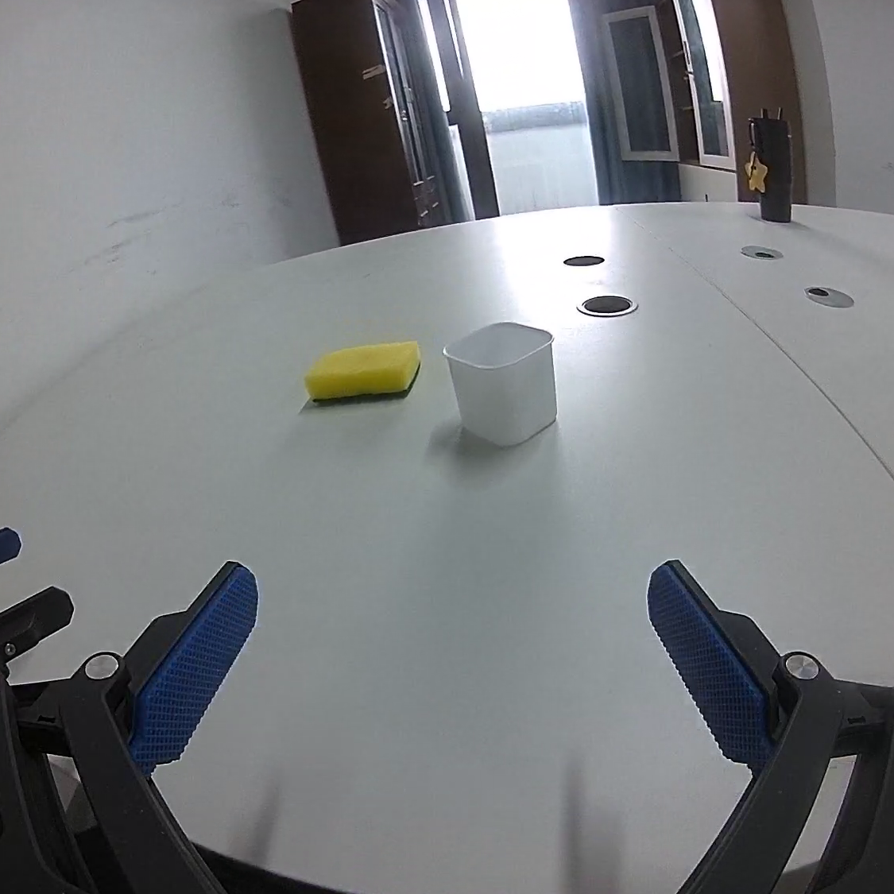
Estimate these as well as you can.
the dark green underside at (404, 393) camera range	408 millimeters
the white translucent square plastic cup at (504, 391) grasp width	67 millimeters
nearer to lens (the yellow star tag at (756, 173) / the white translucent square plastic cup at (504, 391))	the white translucent square plastic cup
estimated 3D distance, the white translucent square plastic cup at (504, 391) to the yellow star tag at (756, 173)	857 millimeters
